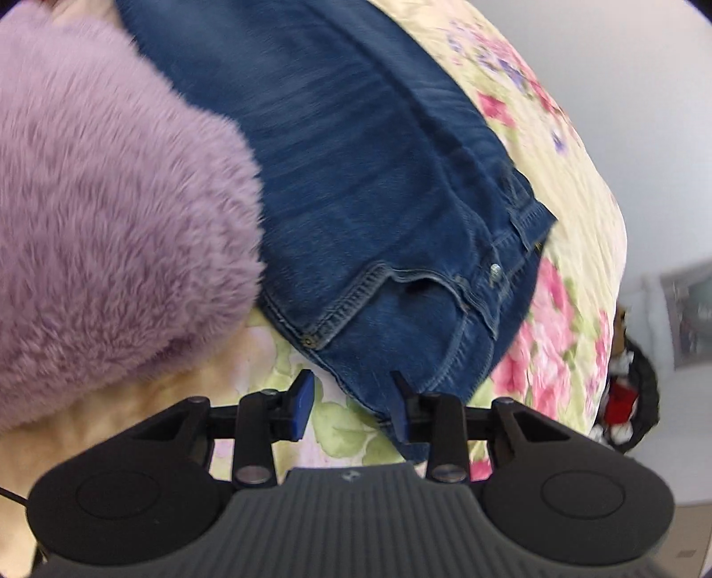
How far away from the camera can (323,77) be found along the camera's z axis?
9.76 inches

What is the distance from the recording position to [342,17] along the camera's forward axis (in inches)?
12.79

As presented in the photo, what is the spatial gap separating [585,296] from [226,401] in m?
0.527

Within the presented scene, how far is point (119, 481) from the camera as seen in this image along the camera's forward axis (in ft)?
0.149

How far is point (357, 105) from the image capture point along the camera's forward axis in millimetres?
252

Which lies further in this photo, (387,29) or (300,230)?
(387,29)

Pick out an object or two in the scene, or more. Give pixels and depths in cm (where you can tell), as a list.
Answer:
- jeans (401, 267): 24.3 cm
- fuzzy purple sleeve (103, 200)

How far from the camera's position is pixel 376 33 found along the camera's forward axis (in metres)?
0.350

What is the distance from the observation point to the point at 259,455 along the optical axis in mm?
63

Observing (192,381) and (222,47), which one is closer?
(192,381)

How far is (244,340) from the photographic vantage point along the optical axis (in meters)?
0.193

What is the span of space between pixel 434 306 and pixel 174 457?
0.707ft

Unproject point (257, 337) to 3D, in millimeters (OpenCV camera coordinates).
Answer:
(-58, 24, 197)

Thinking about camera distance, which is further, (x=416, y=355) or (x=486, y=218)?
(x=486, y=218)

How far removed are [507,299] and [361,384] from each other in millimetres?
188

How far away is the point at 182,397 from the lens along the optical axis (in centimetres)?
16.8

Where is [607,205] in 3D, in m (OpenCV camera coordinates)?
(0.666, -0.244, 0.658)

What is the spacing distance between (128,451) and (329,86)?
0.293m
